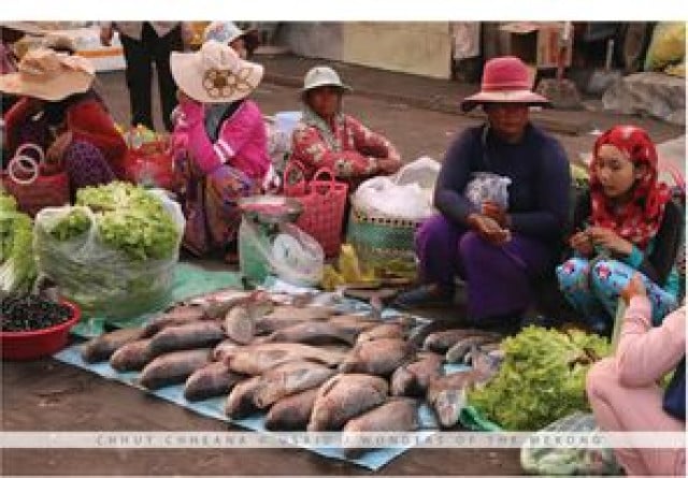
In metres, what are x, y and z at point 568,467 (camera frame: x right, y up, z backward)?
(0.68, -0.69, -3.43)

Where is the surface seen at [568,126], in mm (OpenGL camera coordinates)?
(1708, 860, -8609)

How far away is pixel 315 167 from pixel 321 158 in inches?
2.2

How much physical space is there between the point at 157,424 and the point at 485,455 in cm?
112

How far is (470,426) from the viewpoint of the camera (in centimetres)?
382

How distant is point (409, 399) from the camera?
3.85 m

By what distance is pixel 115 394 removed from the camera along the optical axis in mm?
4082

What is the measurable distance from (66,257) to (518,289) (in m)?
1.81

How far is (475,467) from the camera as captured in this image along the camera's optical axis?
11.9 ft

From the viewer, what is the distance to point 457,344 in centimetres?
430

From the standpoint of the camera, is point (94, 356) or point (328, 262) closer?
point (94, 356)

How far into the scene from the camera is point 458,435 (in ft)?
12.4

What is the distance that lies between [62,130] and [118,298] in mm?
1094

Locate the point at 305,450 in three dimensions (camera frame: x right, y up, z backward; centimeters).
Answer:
(-12, -69, -366)

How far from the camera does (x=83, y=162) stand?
5.07m

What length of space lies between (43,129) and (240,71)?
96 cm

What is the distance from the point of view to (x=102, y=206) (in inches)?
182

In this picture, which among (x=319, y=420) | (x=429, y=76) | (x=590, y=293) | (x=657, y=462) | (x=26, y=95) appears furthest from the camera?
(x=429, y=76)

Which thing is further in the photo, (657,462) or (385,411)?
(385,411)

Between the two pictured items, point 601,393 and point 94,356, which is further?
point 94,356

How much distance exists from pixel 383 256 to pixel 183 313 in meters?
1.11

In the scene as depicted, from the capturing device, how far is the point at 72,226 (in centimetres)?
446

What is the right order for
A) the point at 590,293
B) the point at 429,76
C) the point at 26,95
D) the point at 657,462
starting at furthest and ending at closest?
the point at 429,76, the point at 26,95, the point at 590,293, the point at 657,462
